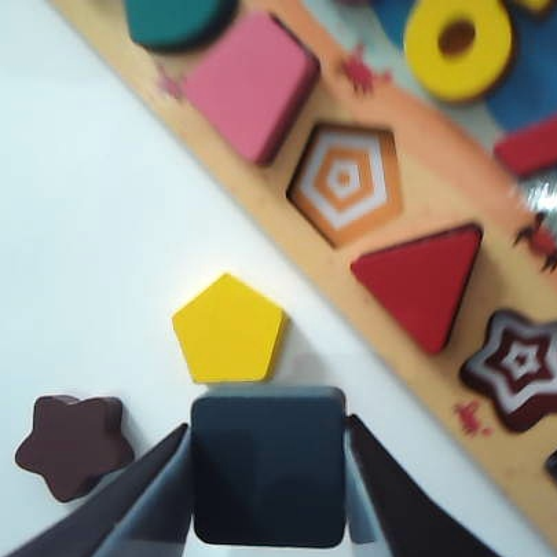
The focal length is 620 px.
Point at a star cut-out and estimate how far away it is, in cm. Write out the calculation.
Location: (527, 366)
Edges: (517, 312), (529, 430)
Apparent size = √((529 − 517)² + (430 − 312)²) = 119 px
Actual size ≈ 3.3 cm
Depth = focal length × actual size ÷ apparent size = 620 × 3.3 ÷ 119 = 17.2 cm
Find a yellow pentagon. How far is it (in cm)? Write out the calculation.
Location: (230, 332)
Edges: (174, 330), (286, 326)
Apparent size = √((286 − 174)² + (330 − 326)²) = 112 px
Actual size ≈ 3.5 cm
Depth = focal length × actual size ÷ apparent size = 620 × 3.5 ÷ 112 = 19.4 cm
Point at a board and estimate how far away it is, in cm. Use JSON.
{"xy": [311, 253], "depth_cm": 19.0}
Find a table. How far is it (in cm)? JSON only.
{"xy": [10, 234], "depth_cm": 21.1}
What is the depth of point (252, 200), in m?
0.194
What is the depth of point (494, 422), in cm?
18.0
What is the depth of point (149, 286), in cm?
20.4
